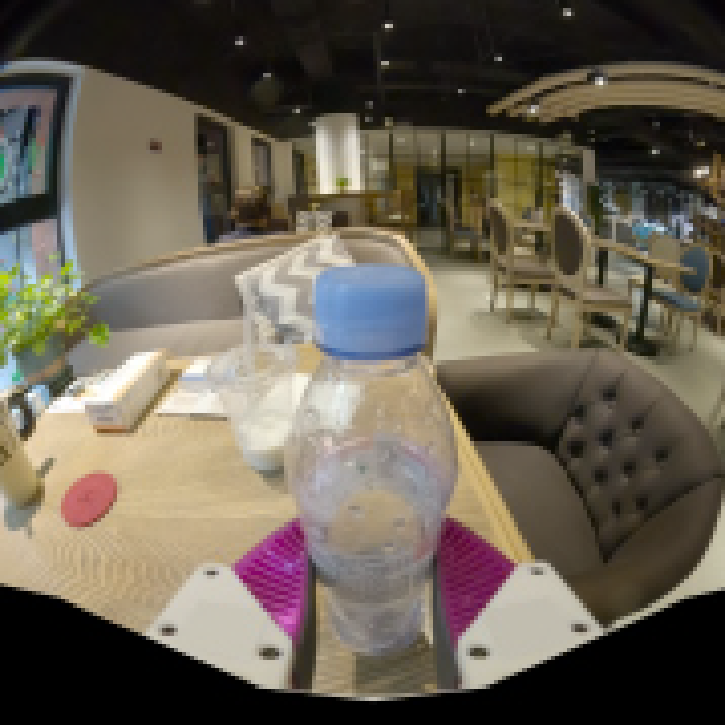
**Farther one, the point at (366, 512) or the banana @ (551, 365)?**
No banana visible

**Locate the grey tufted armchair with one point.**
(609, 455)

**Estimate the camera's range to the blue cap. (Unit: mm) A rough figure will do. Number only.**
76

**Quick one: depth of the point at (216, 350)? (Unit: mm) A rough figure will do. Number only.**
1184

**I want the one farther from the camera, the point at (496, 528) or the point at (467, 350).**
point at (467, 350)

